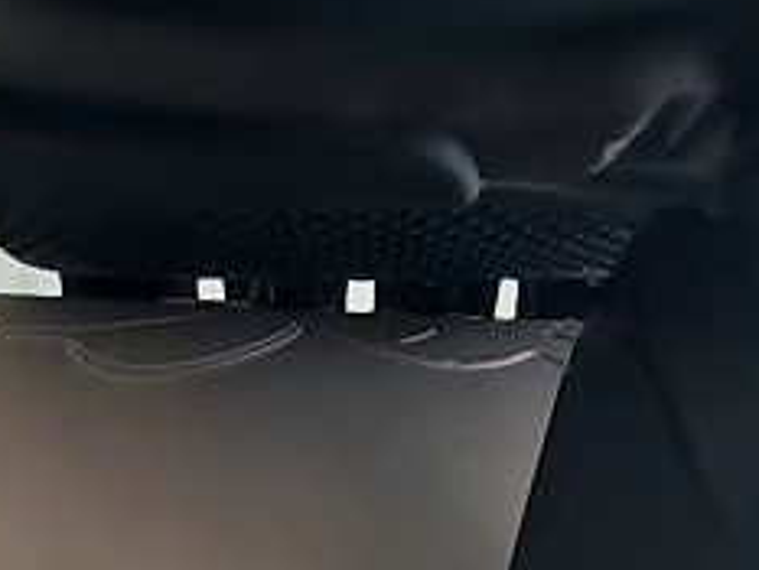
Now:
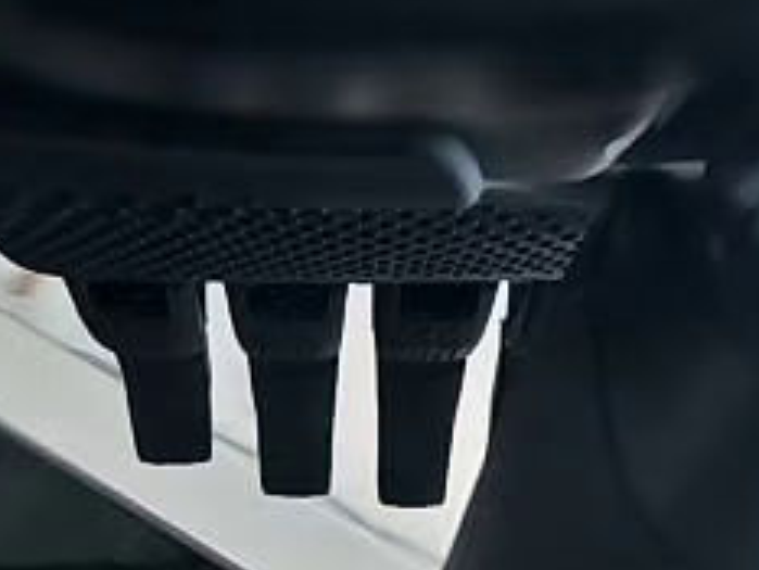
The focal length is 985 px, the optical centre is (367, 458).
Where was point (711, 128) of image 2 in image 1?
on the gripper
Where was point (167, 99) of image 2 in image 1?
on the gripper
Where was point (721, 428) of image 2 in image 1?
on the gripper
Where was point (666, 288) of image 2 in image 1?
on the gripper
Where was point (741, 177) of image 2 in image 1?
on the gripper
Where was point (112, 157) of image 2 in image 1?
on the gripper
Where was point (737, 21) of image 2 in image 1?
on the gripper
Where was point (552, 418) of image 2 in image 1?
on the gripper
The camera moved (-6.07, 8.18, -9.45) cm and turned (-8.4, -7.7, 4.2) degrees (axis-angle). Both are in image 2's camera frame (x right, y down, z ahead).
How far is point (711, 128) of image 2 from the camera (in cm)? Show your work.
Match in image 1: it moves with the camera, so can't triangulate
Depth by eye ≈ 5.5 cm
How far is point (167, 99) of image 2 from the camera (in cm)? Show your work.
Match in image 1: it moves with the camera, so can't triangulate
Depth by eye ≈ 5.2 cm
